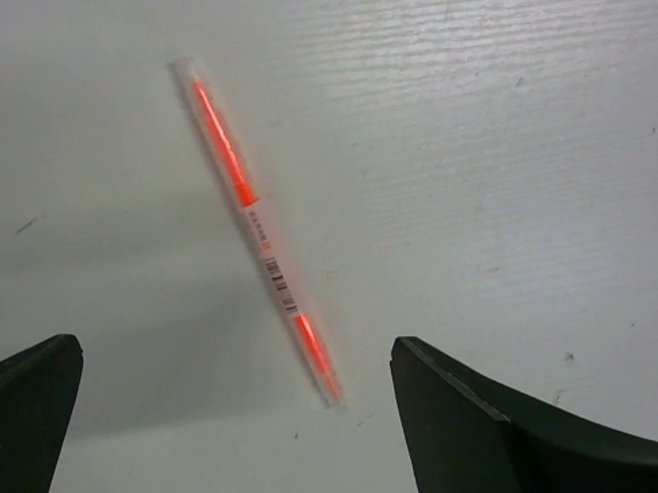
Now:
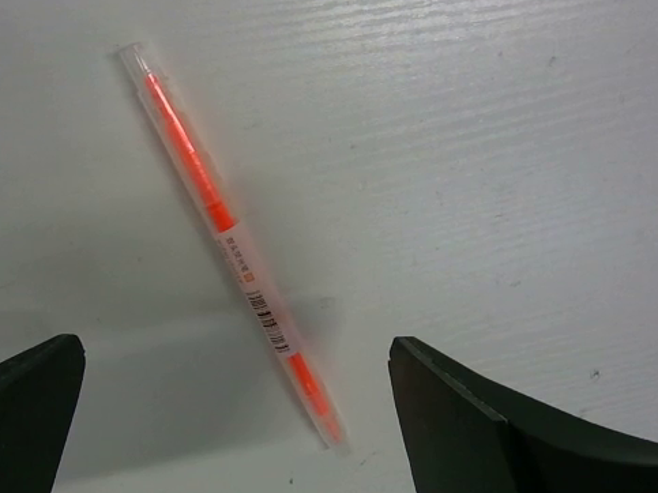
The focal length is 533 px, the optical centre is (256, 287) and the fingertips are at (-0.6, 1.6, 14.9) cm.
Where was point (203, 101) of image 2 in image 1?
[236, 102]
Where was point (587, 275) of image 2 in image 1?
[558, 266]
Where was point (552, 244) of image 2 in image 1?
[525, 235]
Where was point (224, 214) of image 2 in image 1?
[248, 192]
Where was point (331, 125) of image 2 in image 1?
[337, 126]
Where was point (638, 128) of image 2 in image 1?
[596, 139]
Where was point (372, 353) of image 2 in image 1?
[369, 321]
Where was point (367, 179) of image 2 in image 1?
[366, 171]
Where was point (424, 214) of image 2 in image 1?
[414, 203]
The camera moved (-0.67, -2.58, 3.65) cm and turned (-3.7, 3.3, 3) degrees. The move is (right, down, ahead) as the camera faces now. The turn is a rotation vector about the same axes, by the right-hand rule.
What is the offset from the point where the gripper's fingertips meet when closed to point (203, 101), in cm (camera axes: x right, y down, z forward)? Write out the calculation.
Same point in image 1: (236, 102)
Lens distortion: small
Without the rotation = (236, 102) rotated by (3.7, -3.3, -3) degrees = (193, 64)
Parallax in y = 64 - 101 = -37 px
Pixels from centre = 64 - 287 = -223 px
Depth = (focal length * move down - pixels from centre * move ahead) / parallax = (533 * (-2.58) - (-223) * 3.65) / (-37) = (-1375.14 - (-813.95)) / (-37) = -561.19 / (-37) = 15.2 cm
Right of the camera = (x - centre x) * depth / focal length = (203 - 256) * 15.2 / 533 = -1.5 cm
Down from the camera = (y - centre y) * depth / focal length = (101 - 287) * 15.2 / 533 = -5.3 cm
From the fingertips = (right, down, depth) - fingertips = (-1.5, -5.3, 15.2) - (-0.6, 1.6, 14.9) = (-0.9, -6.9, 0.3) cm
Is that point where the fingertips would close? no
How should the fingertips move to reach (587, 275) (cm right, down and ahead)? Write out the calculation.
Same point in image 1: (558, 266)
Lens distortion: small
Without the rotation = (558, 266) rotated by (3.7, -3.3, -3) degrees = (518, 218)
Parallax in x = 518 - 587 = -69 px
Pixels from centre = 518 - 256 = 262 px
Depth = (focal length * move right - pixels from centre * move ahead) / parallax = (533 * (-0.67) - 262 * 3.65) / (-69) = (-357.11 - 956.3) / (-69) = -1313.41 / (-69) = 19.0 cm
Right of the camera: about 12.0 cm
Down from the camera: about -0.4 cm
From the fingertips = (right, down, depth) - fingertips = (12.0, -0.4, 19.0) - (-0.6, 1.6, 14.9) = (12.6, -2.0, 4.1) cm
Is that point where the fingertips would close? no
